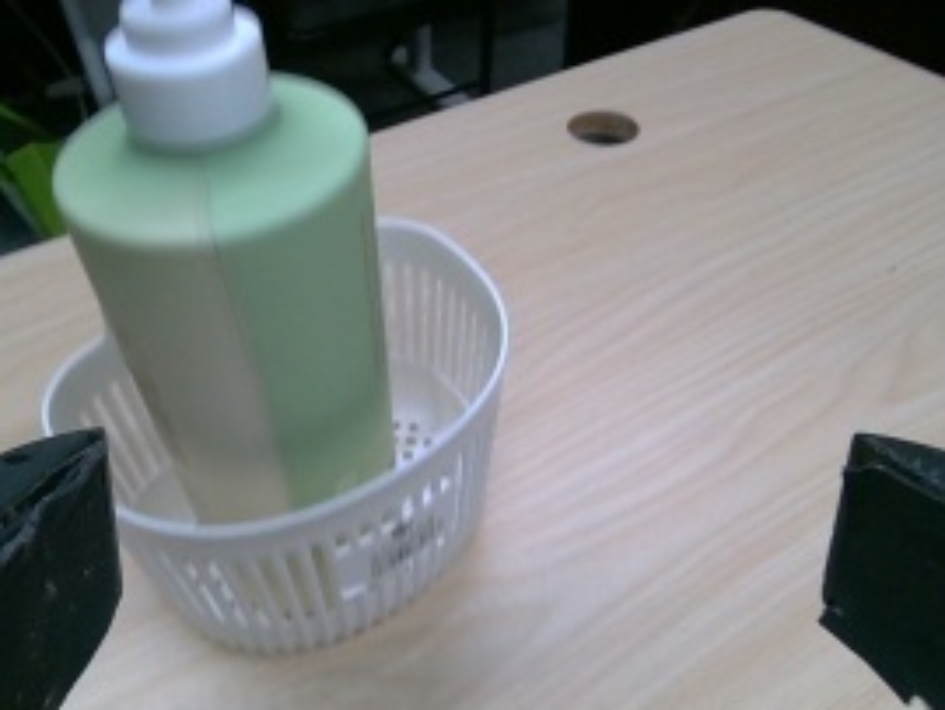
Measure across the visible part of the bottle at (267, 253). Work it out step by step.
Real span ≈ 7.1 cm
Endpoints: (85, 269), (374, 245)
Span in the image = √((374 − 85)² + (269 − 245)²) = 290 px
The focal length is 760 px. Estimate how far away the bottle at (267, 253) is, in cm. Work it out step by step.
Distance from the camera = focal length × real span ÷ span in the image = 760 × 7.1 ÷ 290 = 18.6 cm
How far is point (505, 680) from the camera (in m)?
0.286
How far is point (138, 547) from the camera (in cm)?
24.0
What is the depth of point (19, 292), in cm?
45.2
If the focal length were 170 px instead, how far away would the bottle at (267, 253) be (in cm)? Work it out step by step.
Distance from the camera = focal length × real span ÷ span in the image = 170 × 7.1 ÷ 290 = 4.2 cm
